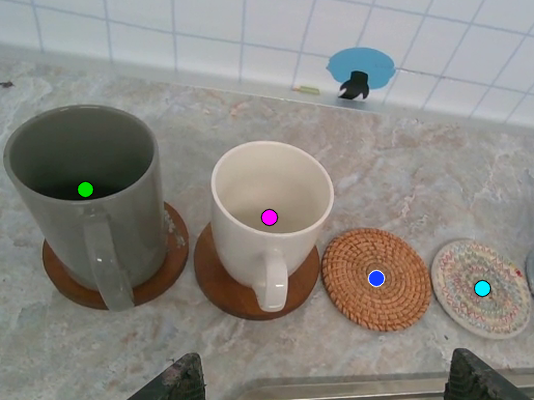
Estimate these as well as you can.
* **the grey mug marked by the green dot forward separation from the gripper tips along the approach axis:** 20.6 centimeters.
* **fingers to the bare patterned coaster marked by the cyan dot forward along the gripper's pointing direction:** 26.0 centimeters.
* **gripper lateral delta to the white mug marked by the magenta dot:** Left: 4.4 centimeters.
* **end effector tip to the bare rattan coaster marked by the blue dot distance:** 28.8 centimeters.
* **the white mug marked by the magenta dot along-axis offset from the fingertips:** 23.4 centimeters.
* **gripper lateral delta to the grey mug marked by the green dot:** Left: 17.4 centimeters.
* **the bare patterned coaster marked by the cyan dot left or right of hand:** Right.
